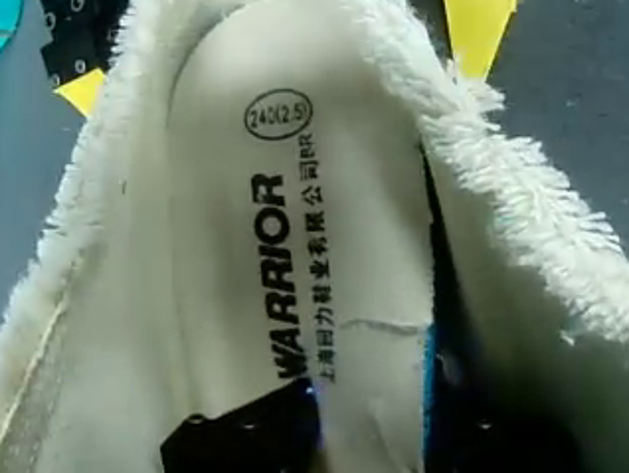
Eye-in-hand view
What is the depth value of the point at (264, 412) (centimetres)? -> ~8.7 cm.
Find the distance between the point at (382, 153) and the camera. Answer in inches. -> ~3.6 in.
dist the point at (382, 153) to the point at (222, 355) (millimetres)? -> ~60 mm.
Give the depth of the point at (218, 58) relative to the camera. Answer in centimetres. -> ~9.7 cm.
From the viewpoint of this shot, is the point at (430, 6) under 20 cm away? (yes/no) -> Yes.
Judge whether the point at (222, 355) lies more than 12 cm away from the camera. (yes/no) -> No.
